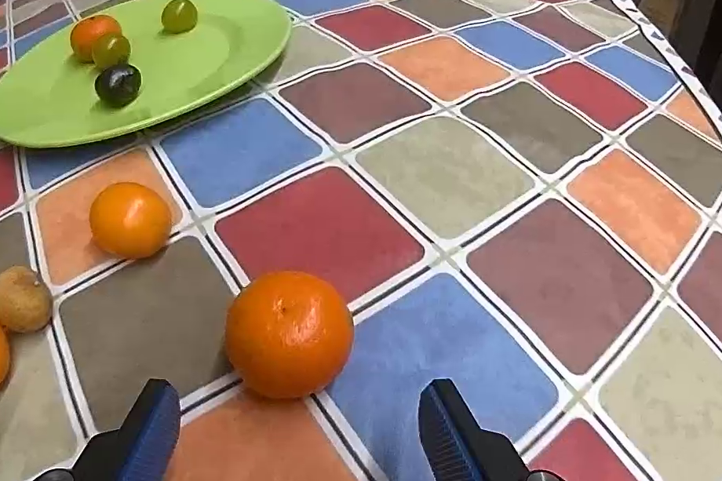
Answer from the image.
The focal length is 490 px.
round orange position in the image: (289, 334)
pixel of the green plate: (213, 45)
